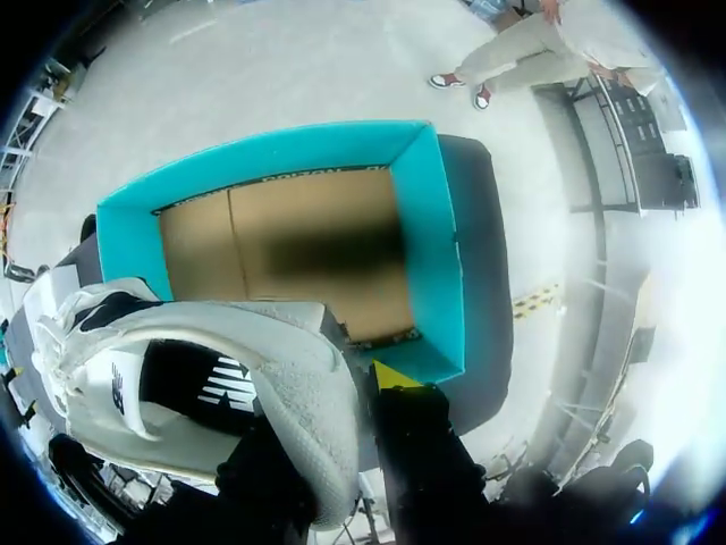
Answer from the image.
The nearer to the camera, of the surface at column 413, row 267 and the teal shoebox near column 436, row 250, is the teal shoebox near column 436, row 250.
The nearer to the camera, of the surface at column 524, row 376 and the surface at column 280, row 227, is the surface at column 280, row 227.
The nearer to the camera, of the surface at column 329, row 179 and the surface at column 507, row 320, is the surface at column 329, row 179.
The nearer to the camera, of the surface at column 543, row 391 and the surface at column 286, row 192, is the surface at column 286, row 192.
Measured in 3D, the distance from the teal shoebox near column 436, row 250 to the surface at column 329, row 179 is 0.187 m.
The Euclidean distance from the surface at column 280, row 227 to the surface at column 507, row 320 measures 0.479 m.
distance from the surface at column 543, row 391 to the surface at column 286, row 192 is roughly 2.694 m
